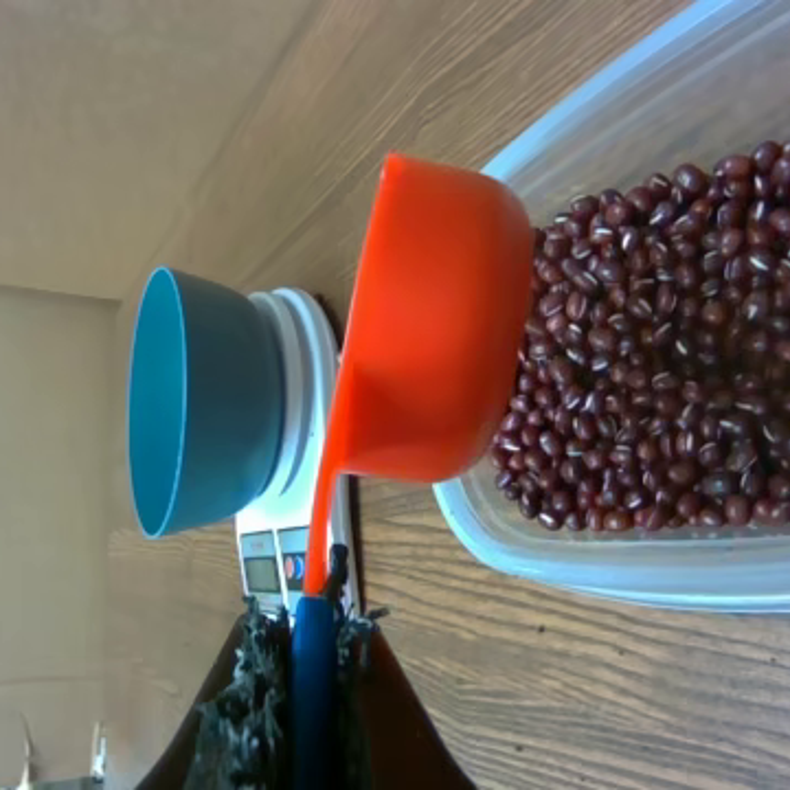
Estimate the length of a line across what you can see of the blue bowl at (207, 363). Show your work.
Actual size ≈ 13.7 cm
Edges: (205, 281), (205, 523)
Size in the image = 523 − 281 = 242 px
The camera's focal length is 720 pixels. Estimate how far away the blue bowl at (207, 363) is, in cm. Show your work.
Distance from the camera = focal length × actual size ÷ size in the image = 720 × 13.7 ÷ 242 = 40.8 cm
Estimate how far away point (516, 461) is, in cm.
21.2
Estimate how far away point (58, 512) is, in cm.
115.2
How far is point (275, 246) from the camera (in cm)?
55.9
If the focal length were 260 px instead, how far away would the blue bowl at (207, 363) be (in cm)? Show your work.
Distance from the camera = focal length × actual size ÷ size in the image = 260 × 13.7 ÷ 242 = 14.7 cm
